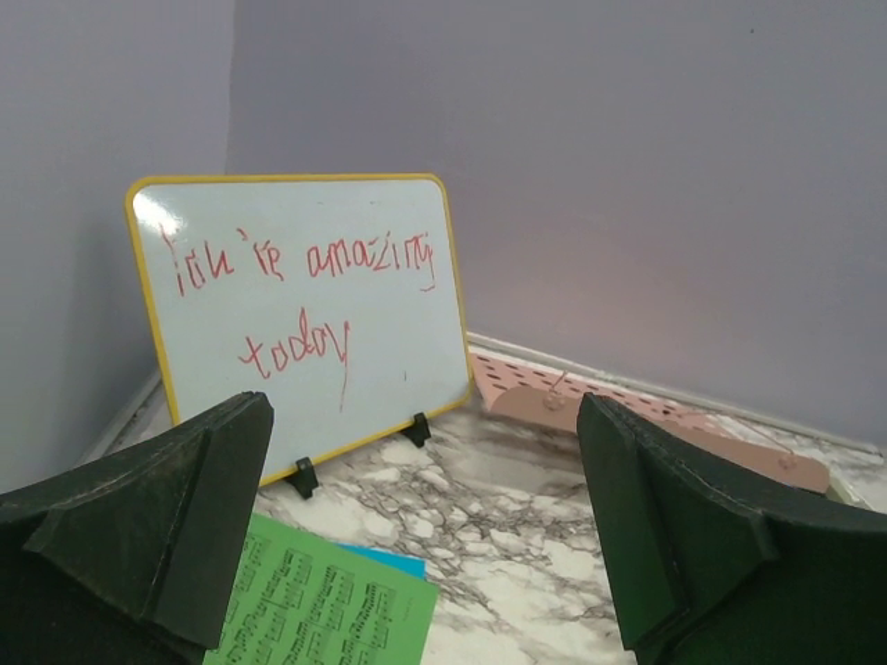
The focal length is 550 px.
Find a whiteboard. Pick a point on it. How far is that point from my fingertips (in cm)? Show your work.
Where the fingertips would meet: pixel (423, 408), depth ~ 14.9 cm
Whiteboard: pixel (302, 290), depth ~ 52.4 cm
Ahead = object depth - fingertip depth = 52.4 - 14.9 = 37.5 cm
Right of the fingertips ~ -13.4 cm
Down from the fingertips ~ -6.6 cm
Straight-line distance = sqrt(ahead**2 + right**2 + down**2) = sqrt(37.5**2 + (-13.4)**2 + (-6.6)**2) = 40.4 cm
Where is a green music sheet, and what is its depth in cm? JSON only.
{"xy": [312, 603], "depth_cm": 44.5}
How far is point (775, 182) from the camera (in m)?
0.711
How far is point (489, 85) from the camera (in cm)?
66.5
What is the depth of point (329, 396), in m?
0.544
